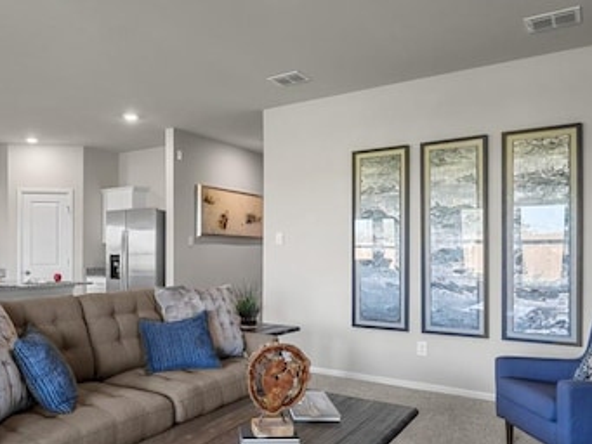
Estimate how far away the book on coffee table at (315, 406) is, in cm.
215.2
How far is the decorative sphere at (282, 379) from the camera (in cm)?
196.4
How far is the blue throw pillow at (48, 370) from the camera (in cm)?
229.3
